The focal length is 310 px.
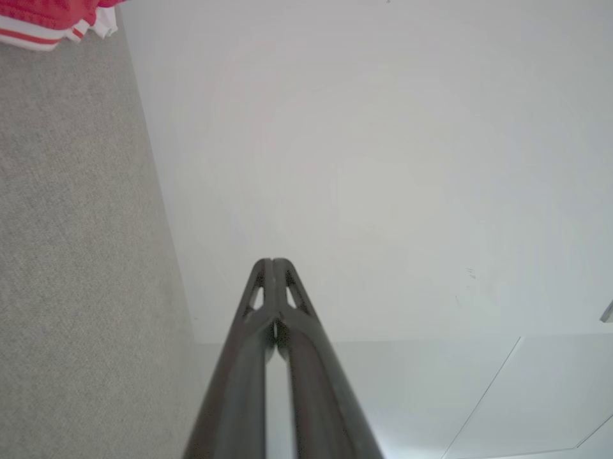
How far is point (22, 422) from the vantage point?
0.524ft

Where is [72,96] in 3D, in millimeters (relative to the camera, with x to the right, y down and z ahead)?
(-168, -96, 205)

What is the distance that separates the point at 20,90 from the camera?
0.159 meters

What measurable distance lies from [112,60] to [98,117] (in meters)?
0.071

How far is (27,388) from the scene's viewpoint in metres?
0.162

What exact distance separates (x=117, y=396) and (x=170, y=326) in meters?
0.145

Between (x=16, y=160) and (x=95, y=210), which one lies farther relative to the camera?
(x=95, y=210)

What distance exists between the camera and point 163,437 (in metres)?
0.358

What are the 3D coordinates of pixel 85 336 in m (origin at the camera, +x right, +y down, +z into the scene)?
(-0.160, 0.078, 0.213)

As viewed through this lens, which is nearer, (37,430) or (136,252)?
(37,430)

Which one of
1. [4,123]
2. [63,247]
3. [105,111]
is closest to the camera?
[4,123]

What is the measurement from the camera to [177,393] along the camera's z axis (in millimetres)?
419

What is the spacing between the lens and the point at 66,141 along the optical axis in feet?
0.647

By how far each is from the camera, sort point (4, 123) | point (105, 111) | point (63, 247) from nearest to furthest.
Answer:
1. point (4, 123)
2. point (63, 247)
3. point (105, 111)

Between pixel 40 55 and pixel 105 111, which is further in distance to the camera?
pixel 105 111

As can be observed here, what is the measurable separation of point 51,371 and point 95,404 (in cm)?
6.3

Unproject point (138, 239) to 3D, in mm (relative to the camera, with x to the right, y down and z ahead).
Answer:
(-170, 10, 303)

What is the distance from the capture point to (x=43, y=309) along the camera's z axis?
6.87 inches

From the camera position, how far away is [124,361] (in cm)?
26.7

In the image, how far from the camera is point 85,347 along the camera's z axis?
214mm

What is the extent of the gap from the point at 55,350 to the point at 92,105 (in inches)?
7.22

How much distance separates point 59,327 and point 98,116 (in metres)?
0.166

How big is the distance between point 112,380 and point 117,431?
49 millimetres
